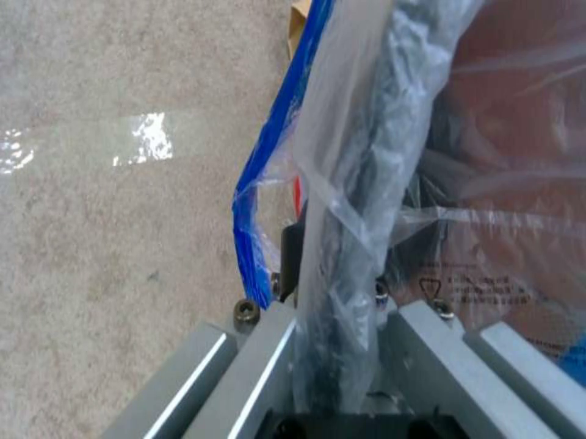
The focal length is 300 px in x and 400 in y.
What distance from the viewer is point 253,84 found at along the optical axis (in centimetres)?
39.1

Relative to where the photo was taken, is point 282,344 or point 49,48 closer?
point 282,344

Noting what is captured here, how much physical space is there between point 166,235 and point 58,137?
14.8 centimetres

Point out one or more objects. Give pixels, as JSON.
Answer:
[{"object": "clear liner bag", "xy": [342, 201]}]

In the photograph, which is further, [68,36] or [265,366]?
[68,36]

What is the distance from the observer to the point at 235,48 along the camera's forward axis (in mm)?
383

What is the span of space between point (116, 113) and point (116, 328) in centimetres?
19.8

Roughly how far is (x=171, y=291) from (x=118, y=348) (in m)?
0.08

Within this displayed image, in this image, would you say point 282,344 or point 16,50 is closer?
point 282,344

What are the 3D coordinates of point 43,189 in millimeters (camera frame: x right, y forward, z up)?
(-292, 348, 24)

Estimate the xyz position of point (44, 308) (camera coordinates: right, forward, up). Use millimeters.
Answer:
(-293, 350, -81)

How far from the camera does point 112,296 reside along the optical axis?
364mm

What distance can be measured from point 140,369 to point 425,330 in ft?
1.27

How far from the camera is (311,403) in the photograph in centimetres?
8.7

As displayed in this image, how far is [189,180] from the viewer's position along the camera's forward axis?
381 mm

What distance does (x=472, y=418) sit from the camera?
6.3 centimetres

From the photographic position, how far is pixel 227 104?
386 millimetres

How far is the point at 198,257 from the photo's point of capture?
1.270 ft
